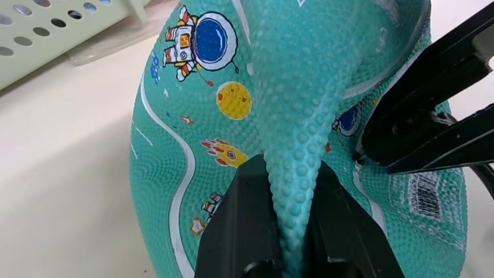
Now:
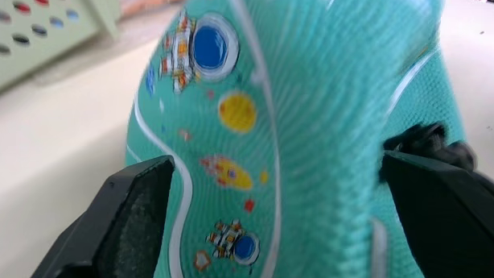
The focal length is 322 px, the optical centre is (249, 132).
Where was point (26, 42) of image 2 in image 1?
[63, 26]
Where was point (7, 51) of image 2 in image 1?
[46, 34]
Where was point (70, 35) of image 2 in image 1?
[102, 19]
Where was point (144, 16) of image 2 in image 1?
[173, 0]
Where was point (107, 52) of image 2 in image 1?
[136, 35]
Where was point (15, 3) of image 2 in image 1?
out of view
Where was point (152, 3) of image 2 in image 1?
out of view
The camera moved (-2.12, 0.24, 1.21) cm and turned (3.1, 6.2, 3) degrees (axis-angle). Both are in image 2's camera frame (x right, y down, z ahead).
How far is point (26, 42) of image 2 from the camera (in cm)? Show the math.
Match in image 1: (63, 26)
Lens distortion: small
Corrected for the turn = (63, 26) rotated by (-3.1, -6.2, -3) degrees = (11, 49)
Disparity in x = 11 − 26 = -15 px
Pixels from centre = 11 − 249 = -238 px
Depth = (focal length × move right − pixels from centre × move ahead) / disparity = (322 × (-2.12) − (-238) × 1.21) / (-15) = (-682.64 − (-287.98)) / (-15) = -394.66 / (-15) = 26.3 cm
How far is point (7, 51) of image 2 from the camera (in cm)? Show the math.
Match in image 1: (46, 34)
Lens distortion: small
Corrected for the turn = (46, 34) rotated by (-3.1, -6.2, -3) degrees = (-8, 58)
Disparity in x = -8 − 7 = -15 px
Pixels from centre = -8 − 249 = -257 px
Depth = (focal length × move right − pixels from centre × move ahead) / disparity = (322 × (-2.12) − (-257) × 1.21) / (-15) = (-682.64 − (-310.97)) / (-15) = -371.67 / (-15) = 24.8 cm
